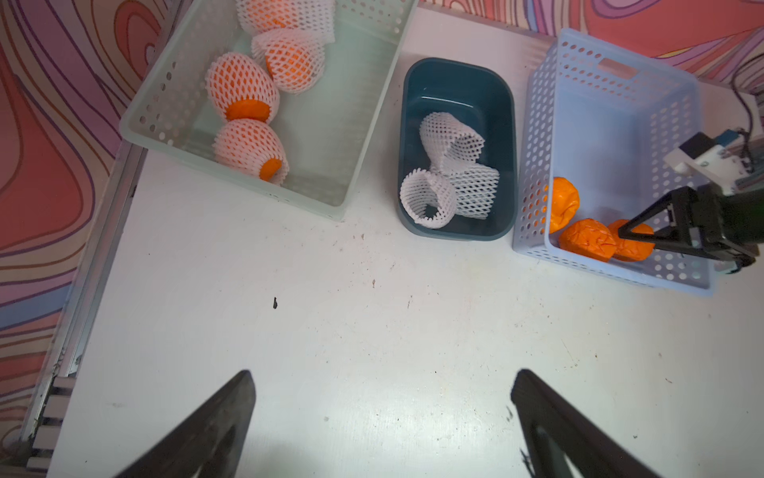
Depth to the small round orange at (566, 201), please. Tell me briefly. Answer: That's 38.1 cm.
If the gripper moves 73 cm in the direction it points, is it still short of the dark teal bin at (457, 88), or not? Answer: no
Exercise: find the lateral displacement from the fingertips to the small round orange at (566, 201). Tell me briefly. Answer: From here, 26.3 cm to the right.
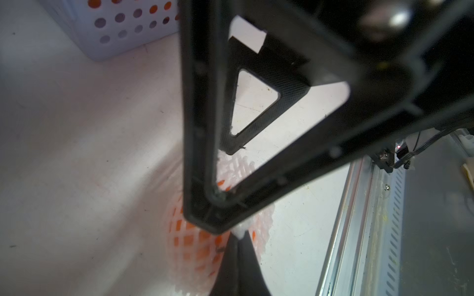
Depth to the light blue basket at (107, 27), please. Tell me briefly. Answer: That's 12.6 cm.
Exercise: find the lateral displacement from the fingertips to the light blue basket. Tell me briefly. Answer: From here, 9.9 cm to the left.
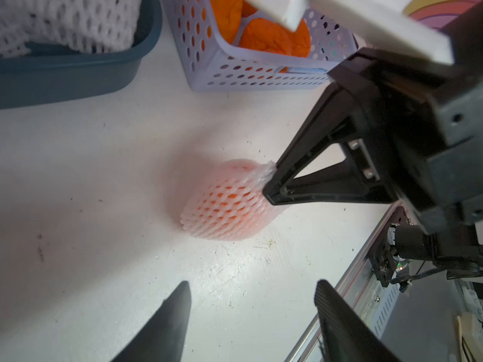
Depth to the lilac basket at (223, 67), please. Tell me briefly. Answer: That's 18.9 cm.
Exercise: find the lateral displacement from the fingertips to the lilac basket. Tell me briefly. Answer: From here, 2.8 cm to the left.
